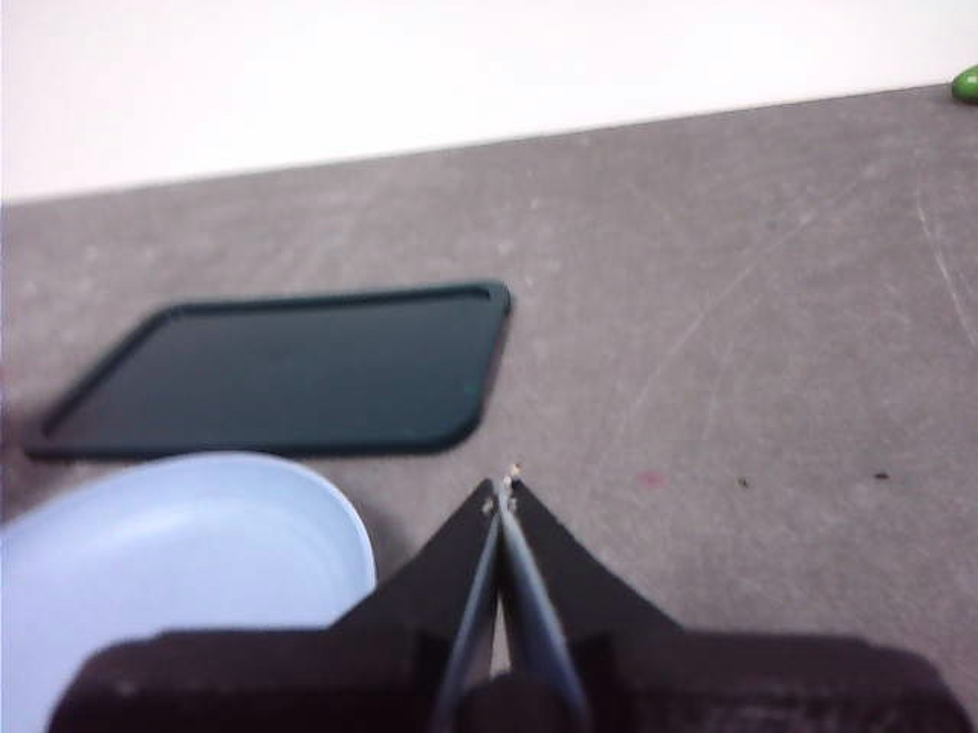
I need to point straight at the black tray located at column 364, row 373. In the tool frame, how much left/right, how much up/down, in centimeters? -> 7.8 centimeters to the left; 7.5 centimeters down
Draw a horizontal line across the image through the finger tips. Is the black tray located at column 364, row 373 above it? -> yes
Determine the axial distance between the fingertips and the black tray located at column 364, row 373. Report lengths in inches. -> 9.9 inches
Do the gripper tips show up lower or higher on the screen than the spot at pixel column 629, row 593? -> higher
